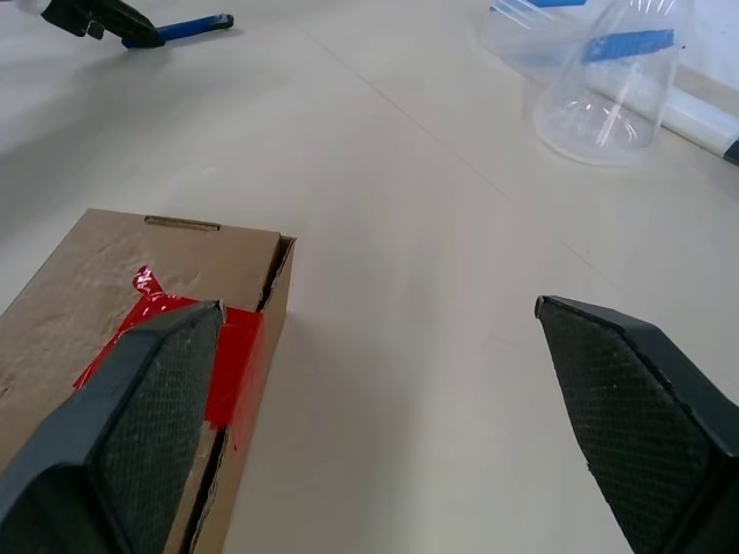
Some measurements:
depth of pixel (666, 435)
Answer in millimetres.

62 millimetres

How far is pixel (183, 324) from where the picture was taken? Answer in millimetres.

81 millimetres

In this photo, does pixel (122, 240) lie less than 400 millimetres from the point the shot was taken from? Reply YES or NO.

YES

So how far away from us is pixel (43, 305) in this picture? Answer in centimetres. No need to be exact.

16 centimetres

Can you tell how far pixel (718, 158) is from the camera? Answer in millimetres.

380 millimetres

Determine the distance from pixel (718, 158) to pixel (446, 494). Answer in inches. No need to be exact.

15 inches

